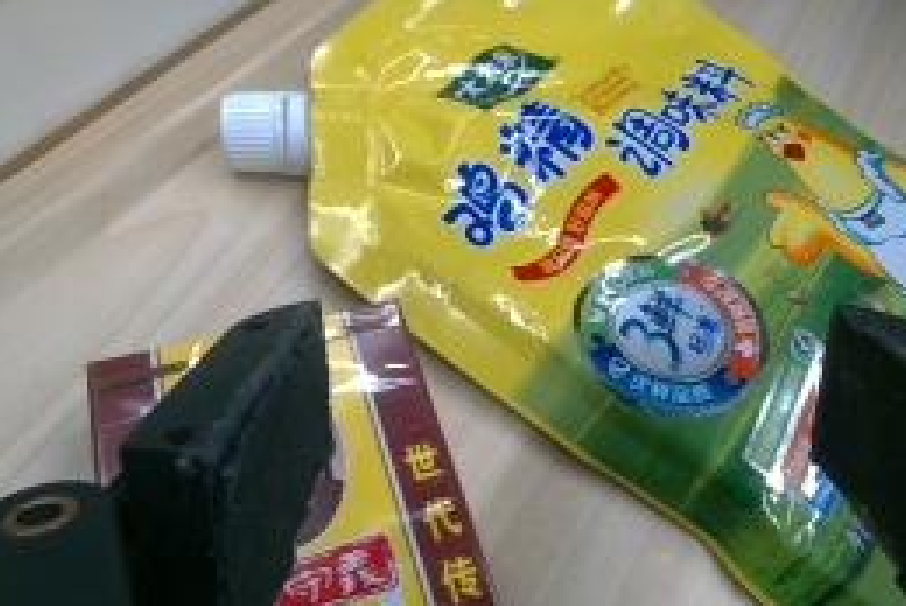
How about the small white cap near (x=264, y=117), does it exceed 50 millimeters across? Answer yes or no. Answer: No.
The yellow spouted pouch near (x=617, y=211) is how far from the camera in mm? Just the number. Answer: 187
